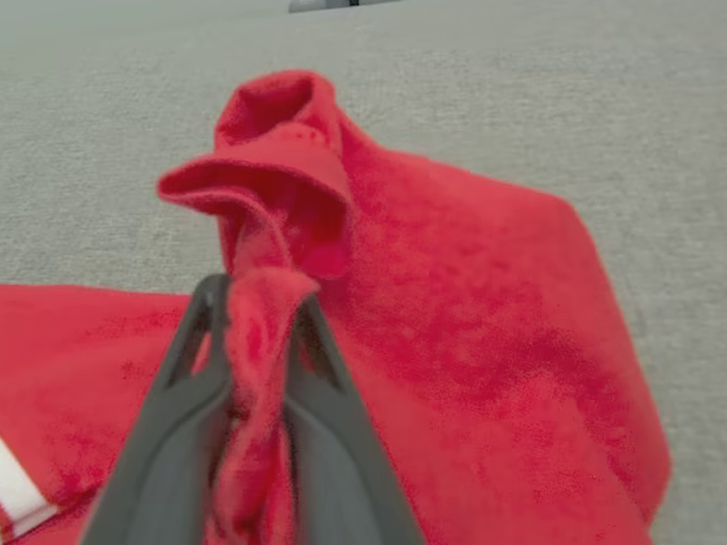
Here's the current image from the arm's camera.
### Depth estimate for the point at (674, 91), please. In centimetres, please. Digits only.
25.1

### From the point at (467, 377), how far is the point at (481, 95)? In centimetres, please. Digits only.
15.2

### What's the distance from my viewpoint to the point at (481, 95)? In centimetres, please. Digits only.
26.3

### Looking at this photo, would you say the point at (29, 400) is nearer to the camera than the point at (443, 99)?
Yes

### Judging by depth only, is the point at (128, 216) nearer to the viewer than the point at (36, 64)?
Yes

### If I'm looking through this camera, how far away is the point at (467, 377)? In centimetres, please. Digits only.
14.7

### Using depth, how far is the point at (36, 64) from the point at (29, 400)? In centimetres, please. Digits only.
27.7

